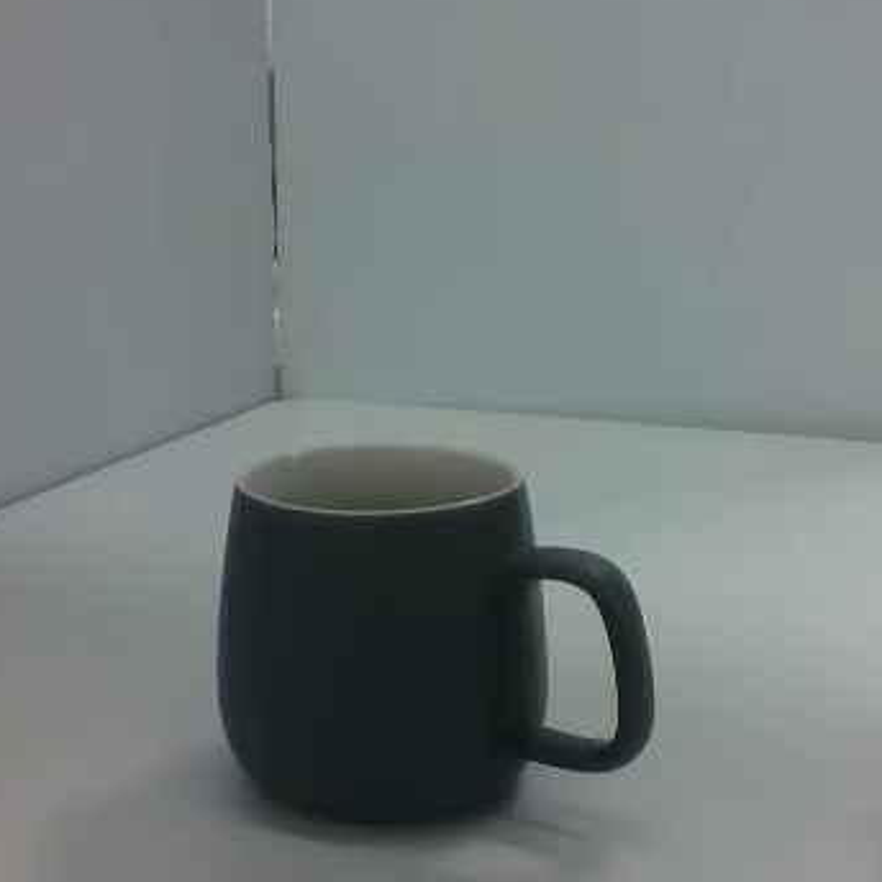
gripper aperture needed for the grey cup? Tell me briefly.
Measured across, the grey cup comes to 110 mm.
